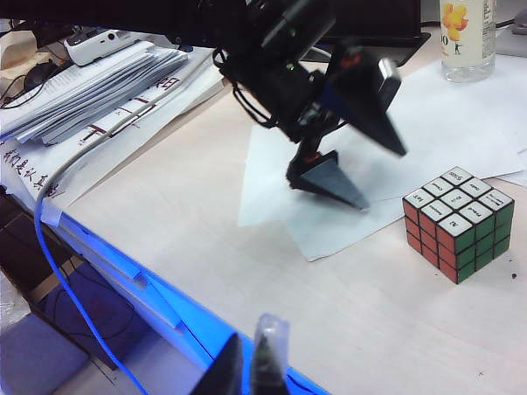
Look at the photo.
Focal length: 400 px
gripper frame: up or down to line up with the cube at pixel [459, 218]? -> down
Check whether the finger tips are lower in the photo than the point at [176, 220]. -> yes
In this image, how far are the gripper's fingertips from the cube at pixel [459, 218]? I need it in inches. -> ~9.6 in
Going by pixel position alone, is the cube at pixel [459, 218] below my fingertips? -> no
